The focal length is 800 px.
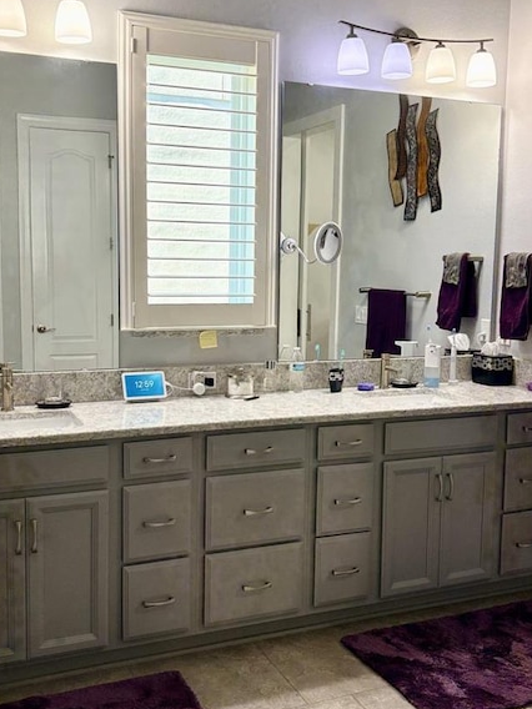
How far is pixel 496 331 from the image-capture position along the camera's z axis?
3800mm

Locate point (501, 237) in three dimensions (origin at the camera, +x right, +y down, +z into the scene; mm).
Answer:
(1106, -550, 3757)

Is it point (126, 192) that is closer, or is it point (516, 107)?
point (126, 192)

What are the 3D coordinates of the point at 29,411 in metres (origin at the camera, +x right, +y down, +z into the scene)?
(-0.84, 0.20, 2.83)

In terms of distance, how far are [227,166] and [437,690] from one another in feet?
6.73

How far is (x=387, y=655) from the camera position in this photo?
9.48ft

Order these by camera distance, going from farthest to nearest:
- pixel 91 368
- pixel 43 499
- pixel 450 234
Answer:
1. pixel 450 234
2. pixel 91 368
3. pixel 43 499

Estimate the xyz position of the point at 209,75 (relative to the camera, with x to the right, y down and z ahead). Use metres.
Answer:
(-0.22, -1.09, 3.10)

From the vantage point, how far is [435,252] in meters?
3.62

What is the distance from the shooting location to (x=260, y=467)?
9.32 ft

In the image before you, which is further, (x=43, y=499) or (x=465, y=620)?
(x=465, y=620)

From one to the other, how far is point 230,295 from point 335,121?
861mm

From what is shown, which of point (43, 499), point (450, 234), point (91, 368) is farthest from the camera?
point (450, 234)

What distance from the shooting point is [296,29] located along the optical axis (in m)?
3.23

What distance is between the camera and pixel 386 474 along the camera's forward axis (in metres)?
3.06

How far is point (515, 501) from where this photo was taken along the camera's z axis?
3.35m

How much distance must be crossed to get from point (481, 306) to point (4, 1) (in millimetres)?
2375

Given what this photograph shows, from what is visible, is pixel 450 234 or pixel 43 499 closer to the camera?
pixel 43 499

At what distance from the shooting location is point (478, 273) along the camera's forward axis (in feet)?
12.2

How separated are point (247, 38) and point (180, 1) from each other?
0.29m

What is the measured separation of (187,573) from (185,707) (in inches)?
16.9

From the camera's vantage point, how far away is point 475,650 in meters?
2.94

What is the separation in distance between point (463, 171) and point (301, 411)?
4.86ft
